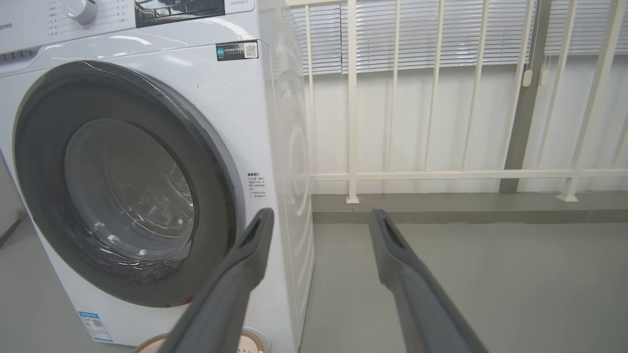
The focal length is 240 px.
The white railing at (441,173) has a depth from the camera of 1.341 metres.
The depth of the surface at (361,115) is 1.453 metres.
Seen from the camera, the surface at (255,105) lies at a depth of 0.397 metres.
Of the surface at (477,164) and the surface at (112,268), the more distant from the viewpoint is the surface at (477,164).
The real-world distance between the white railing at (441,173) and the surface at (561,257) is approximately 0.626 metres.
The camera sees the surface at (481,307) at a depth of 0.751 metres.
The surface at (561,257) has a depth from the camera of 0.946 metres.
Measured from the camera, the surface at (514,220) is 1.241 metres away.
